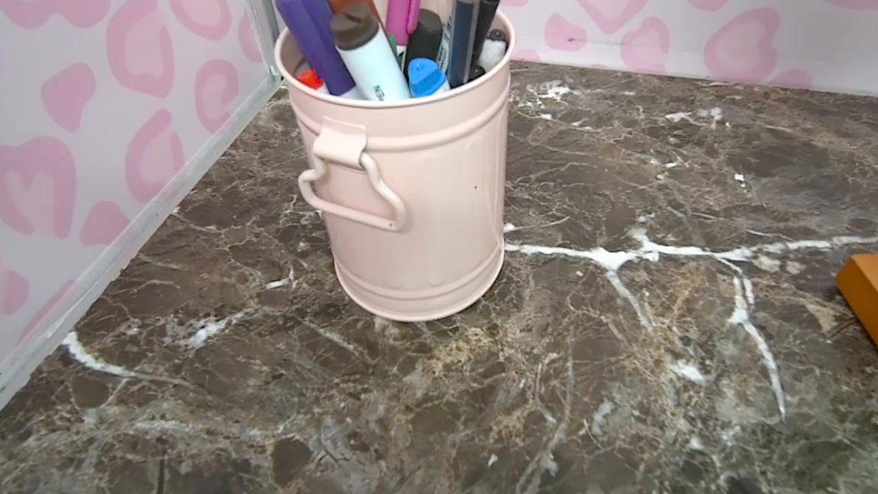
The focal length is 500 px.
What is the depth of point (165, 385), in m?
0.22
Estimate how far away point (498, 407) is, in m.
0.21
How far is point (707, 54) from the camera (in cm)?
42.4
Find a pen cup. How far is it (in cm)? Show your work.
Location: (405, 179)
Endpoints: (298, 180), (505, 162)
Apparent size = sqrt((505 - 298)**2 + (180 - 162)**2) = 208 px
Real size ~ 8.4 cm
Distance from the camera = focal length * real size / apparent size = 500 * 8.4 / 208 = 20.2 cm
